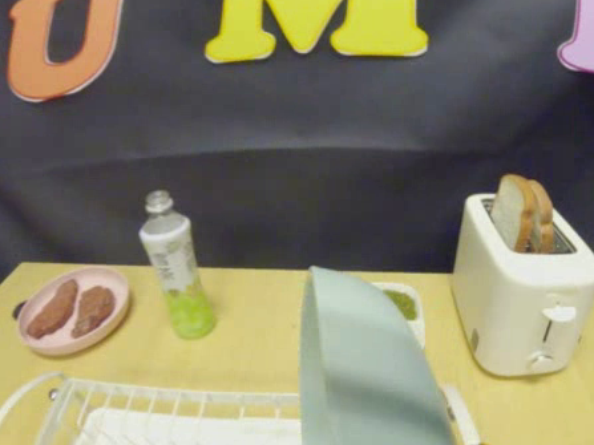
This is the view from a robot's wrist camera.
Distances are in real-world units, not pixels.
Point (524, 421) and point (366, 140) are 21.2 in apart.
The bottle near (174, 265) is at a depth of 20.5 in.
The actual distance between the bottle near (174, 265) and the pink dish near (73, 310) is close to 11.3 in.
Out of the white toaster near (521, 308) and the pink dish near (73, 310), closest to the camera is the white toaster.
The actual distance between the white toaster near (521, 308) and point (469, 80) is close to 17.4 in.
